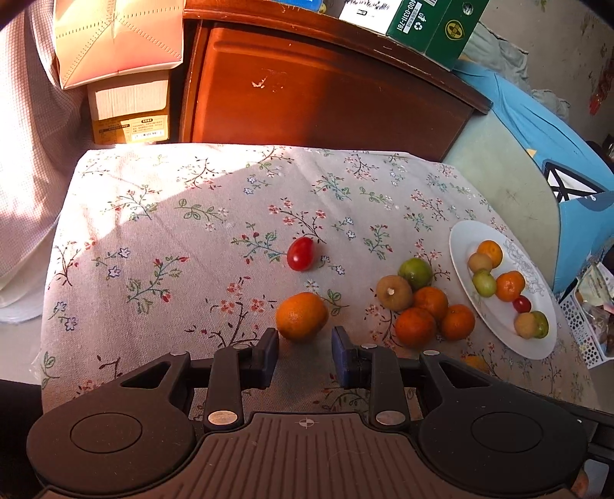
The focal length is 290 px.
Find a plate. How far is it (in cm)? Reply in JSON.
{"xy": [467, 234], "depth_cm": 32.0}
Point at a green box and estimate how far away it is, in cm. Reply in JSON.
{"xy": [440, 35], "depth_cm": 23.7}
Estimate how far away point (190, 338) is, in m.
0.155
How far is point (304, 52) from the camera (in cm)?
24.5
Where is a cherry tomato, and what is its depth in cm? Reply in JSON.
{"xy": [301, 253], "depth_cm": 20.9}
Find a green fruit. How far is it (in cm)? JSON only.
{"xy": [414, 271], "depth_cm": 23.0}
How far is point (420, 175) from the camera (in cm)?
39.3
